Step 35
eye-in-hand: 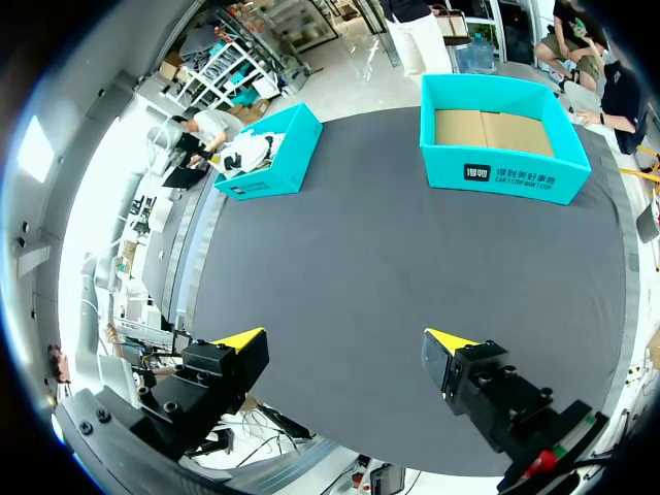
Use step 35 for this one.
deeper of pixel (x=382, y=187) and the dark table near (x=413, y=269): pixel (x=382, y=187)
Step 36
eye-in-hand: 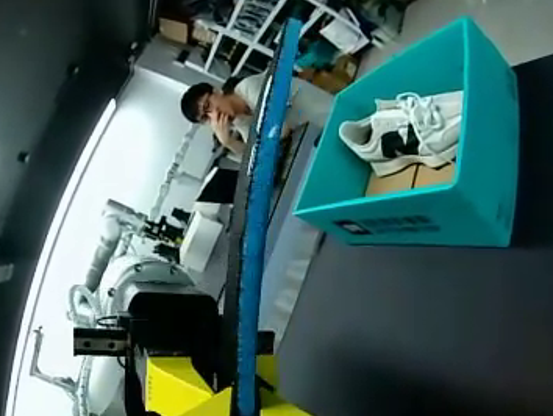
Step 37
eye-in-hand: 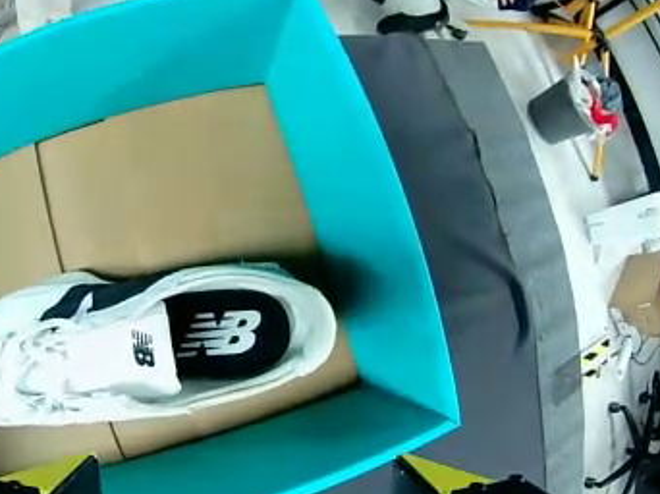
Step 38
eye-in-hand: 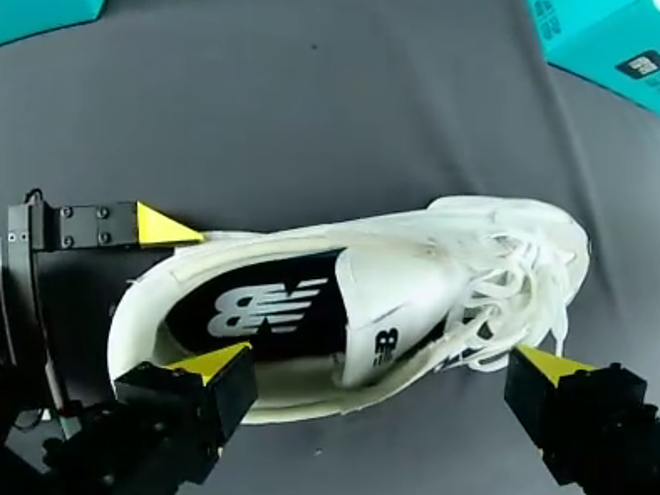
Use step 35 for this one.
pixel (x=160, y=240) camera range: 1405 millimeters
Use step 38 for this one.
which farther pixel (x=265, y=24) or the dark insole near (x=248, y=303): pixel (x=265, y=24)
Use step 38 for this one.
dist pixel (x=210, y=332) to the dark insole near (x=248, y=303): 25 millimeters
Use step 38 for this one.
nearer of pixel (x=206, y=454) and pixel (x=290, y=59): pixel (x=206, y=454)
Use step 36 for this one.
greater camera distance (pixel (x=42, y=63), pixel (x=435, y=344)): pixel (x=42, y=63)
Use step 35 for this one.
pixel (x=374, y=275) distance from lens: 471 millimeters
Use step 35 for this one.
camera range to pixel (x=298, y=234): 605 millimeters
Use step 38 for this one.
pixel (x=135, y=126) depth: 190 millimeters
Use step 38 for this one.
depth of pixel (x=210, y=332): 162 millimeters
